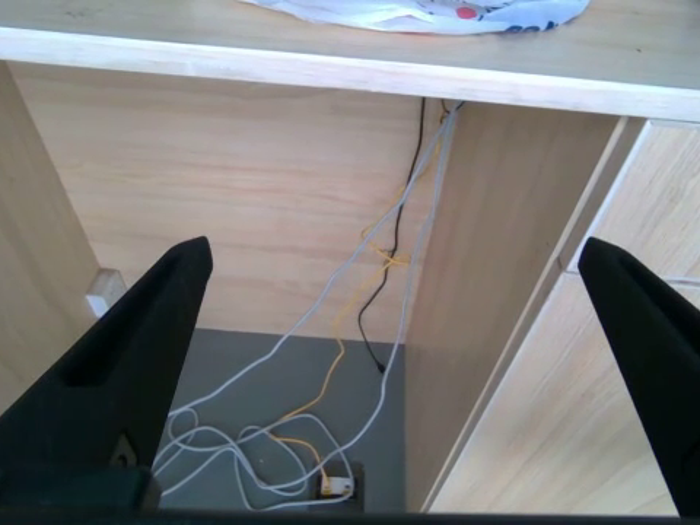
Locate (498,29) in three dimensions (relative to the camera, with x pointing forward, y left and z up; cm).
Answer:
(27.8, -8.4, 13.2)

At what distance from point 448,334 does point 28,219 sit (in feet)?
2.470

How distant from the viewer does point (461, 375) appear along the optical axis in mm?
631

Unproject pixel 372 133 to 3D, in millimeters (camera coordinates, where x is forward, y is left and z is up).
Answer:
(831, -39, 218)

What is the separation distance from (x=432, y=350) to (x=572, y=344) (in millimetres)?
456

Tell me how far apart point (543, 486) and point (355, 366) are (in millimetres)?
606

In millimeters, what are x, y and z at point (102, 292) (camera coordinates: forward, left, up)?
(1078, 537, -66)

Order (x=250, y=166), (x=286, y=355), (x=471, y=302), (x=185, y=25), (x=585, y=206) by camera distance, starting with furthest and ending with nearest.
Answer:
(x=286, y=355)
(x=250, y=166)
(x=471, y=302)
(x=585, y=206)
(x=185, y=25)

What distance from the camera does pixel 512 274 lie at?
46.8 centimetres

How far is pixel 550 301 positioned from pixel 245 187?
0.685m

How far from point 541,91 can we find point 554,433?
0.404 metres

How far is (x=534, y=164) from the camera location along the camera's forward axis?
1.421 ft

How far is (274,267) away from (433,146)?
45.6cm

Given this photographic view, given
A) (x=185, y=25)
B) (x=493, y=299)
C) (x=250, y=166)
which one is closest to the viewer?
(x=185, y=25)

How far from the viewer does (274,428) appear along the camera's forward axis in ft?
3.577

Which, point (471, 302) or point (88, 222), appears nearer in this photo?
point (471, 302)

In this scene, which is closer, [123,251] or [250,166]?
[250,166]

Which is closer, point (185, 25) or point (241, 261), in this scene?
point (185, 25)

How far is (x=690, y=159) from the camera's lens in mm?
267

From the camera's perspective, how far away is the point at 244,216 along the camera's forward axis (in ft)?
3.247

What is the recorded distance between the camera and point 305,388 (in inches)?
45.28

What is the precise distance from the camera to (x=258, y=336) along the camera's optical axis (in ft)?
4.085

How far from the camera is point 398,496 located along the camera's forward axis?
1009mm
